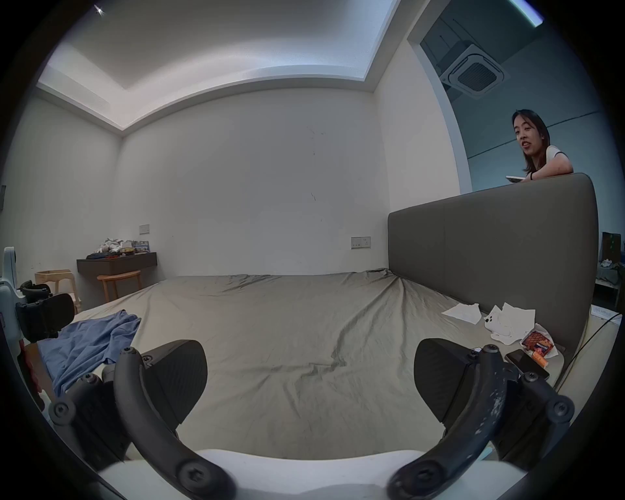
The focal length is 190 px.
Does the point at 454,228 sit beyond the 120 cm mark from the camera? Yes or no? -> No.
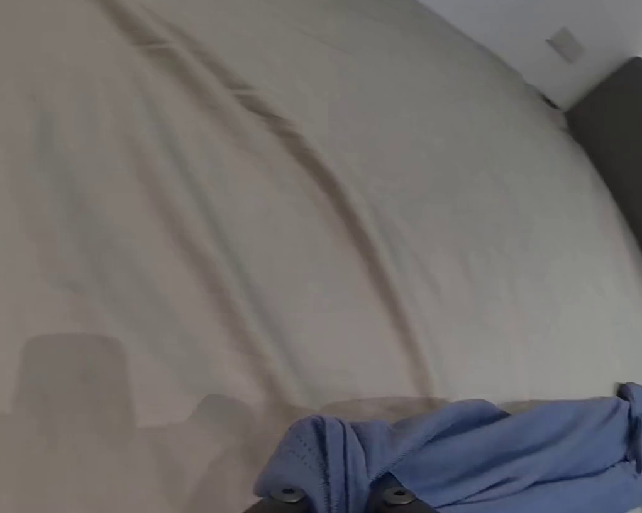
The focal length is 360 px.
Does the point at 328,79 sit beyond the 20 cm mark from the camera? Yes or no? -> Yes.
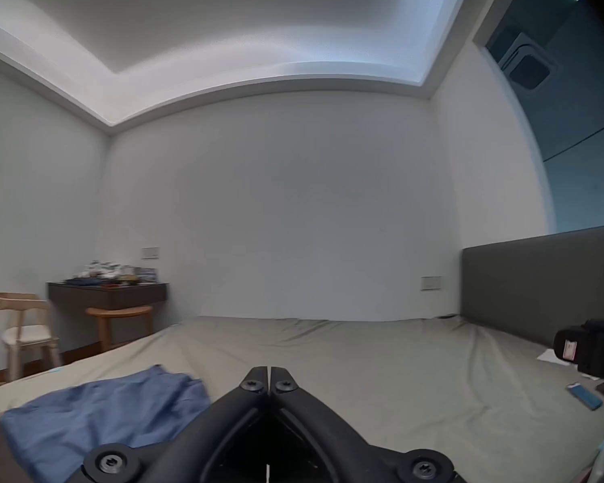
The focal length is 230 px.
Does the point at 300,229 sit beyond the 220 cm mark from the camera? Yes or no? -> No.
